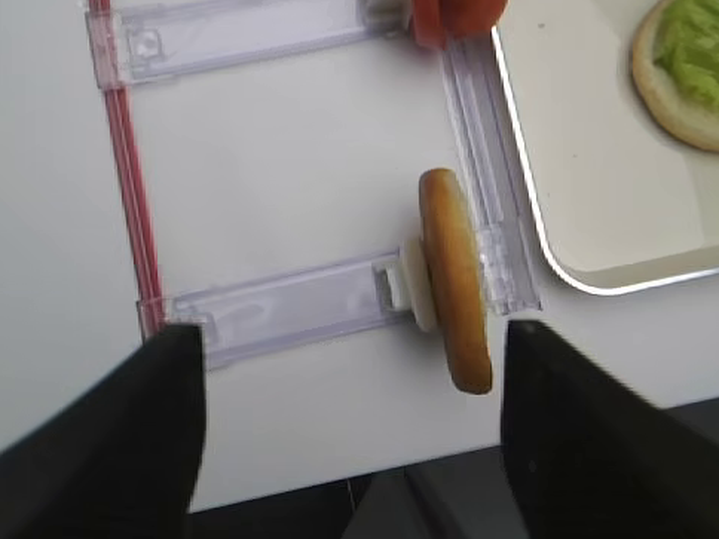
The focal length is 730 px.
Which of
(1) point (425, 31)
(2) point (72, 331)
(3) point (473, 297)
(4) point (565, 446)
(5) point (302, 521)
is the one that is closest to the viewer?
(4) point (565, 446)

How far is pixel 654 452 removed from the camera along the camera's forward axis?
8.0 cm

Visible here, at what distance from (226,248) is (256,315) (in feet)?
0.115

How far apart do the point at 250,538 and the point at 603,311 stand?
210 mm

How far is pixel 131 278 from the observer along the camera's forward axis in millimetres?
346

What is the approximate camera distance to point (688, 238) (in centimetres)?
36.0

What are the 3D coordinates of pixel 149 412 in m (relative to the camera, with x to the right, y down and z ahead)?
(-0.026, 0.018, 0.092)

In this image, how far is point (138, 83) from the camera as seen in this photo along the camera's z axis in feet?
1.143

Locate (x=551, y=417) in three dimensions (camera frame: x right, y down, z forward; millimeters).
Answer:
(25, 19, 97)

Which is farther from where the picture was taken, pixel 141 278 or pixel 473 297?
pixel 141 278

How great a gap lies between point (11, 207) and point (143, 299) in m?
0.077

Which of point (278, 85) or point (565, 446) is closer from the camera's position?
point (565, 446)

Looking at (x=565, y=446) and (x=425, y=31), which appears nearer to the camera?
(x=565, y=446)

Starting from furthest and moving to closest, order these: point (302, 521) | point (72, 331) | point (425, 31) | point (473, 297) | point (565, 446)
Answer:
point (302, 521) → point (72, 331) → point (425, 31) → point (473, 297) → point (565, 446)

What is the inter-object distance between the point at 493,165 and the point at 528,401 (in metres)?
0.261

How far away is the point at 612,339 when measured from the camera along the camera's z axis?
357mm

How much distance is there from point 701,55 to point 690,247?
0.301ft

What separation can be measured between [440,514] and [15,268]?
0.242m

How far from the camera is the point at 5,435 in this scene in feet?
1.125

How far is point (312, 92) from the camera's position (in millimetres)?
353

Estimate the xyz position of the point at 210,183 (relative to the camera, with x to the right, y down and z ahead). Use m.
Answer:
(-0.072, -0.042, 0.350)

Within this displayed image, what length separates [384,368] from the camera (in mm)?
352

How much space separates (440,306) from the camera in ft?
0.948
